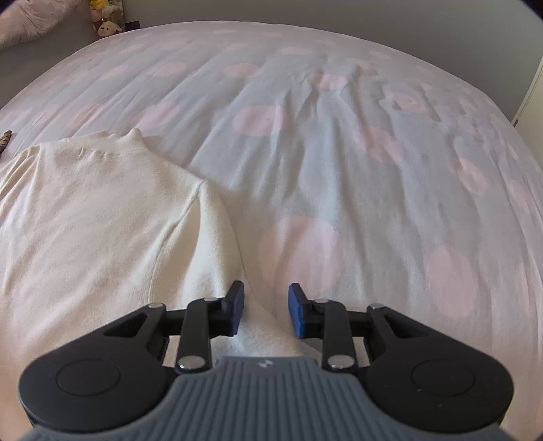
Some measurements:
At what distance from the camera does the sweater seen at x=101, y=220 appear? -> About 199 mm.
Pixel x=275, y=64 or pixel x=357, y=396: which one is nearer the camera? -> Pixel x=357, y=396.
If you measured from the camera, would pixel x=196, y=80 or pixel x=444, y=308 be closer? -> Pixel x=444, y=308.
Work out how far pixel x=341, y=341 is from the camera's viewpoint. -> About 67 mm.
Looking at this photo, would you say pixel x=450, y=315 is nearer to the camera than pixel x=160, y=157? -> Yes.
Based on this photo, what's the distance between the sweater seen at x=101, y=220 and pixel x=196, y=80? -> About 283 mm.
